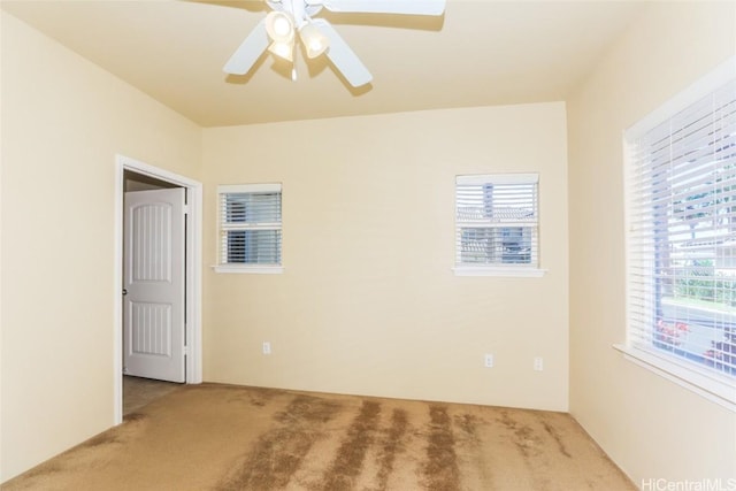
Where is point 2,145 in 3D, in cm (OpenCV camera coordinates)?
(-202, -55, 193)

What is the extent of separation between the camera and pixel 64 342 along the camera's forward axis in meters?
2.27

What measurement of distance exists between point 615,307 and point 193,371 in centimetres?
368

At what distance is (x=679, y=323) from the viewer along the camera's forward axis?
5.60 ft

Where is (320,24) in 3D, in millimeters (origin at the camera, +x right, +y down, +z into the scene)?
(-209, -968, 1532)

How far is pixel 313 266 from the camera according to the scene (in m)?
3.39

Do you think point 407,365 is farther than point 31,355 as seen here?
Yes

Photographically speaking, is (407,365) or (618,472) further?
(407,365)

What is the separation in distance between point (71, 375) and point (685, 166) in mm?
3731

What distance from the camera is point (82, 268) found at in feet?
7.85

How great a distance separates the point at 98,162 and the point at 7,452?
1.84 meters

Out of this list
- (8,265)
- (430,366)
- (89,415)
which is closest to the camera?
(8,265)

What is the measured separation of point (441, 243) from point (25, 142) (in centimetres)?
294

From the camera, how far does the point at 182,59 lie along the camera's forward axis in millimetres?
2385

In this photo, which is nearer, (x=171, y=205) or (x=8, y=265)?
(x=8, y=265)

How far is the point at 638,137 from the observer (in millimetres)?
1979

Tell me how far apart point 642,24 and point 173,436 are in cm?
391

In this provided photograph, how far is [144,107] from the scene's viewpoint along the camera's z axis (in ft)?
9.51

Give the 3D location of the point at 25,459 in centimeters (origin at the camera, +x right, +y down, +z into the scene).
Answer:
(-200, 125, 205)

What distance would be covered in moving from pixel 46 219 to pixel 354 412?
8.32 ft

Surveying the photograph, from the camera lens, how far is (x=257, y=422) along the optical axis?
8.91 ft

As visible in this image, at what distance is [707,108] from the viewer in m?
1.50

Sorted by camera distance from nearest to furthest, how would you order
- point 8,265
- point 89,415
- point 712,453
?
1. point 712,453
2. point 8,265
3. point 89,415
